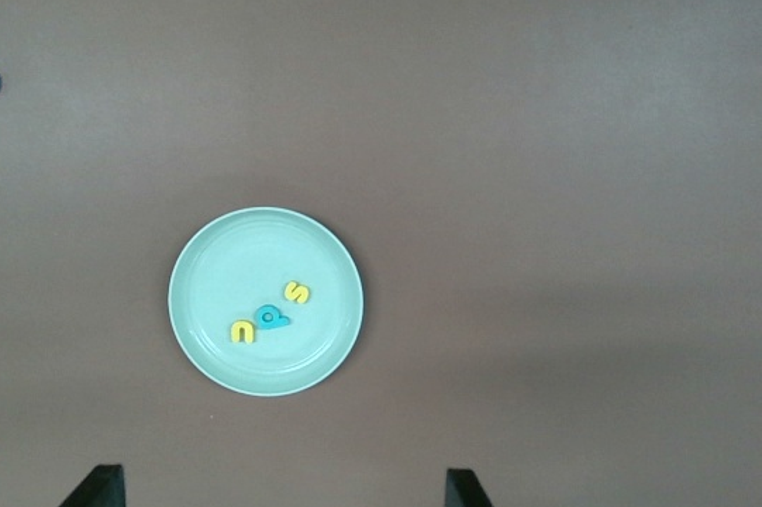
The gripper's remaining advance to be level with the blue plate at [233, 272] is 16.3 in.
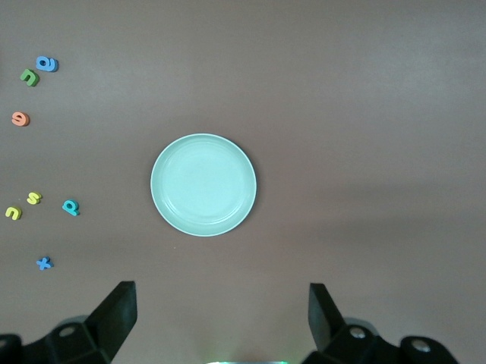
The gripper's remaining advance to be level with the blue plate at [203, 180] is 16.3 in.
